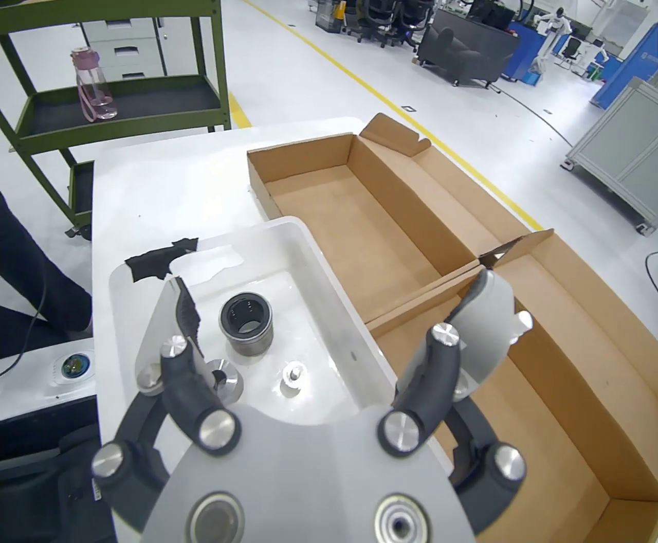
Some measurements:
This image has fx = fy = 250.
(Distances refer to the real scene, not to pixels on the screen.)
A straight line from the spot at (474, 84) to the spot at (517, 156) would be 157.7 centimeters long.
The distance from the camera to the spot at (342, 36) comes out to 321.6 centimeters.
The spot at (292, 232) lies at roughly 28.8 centimeters from the camera.
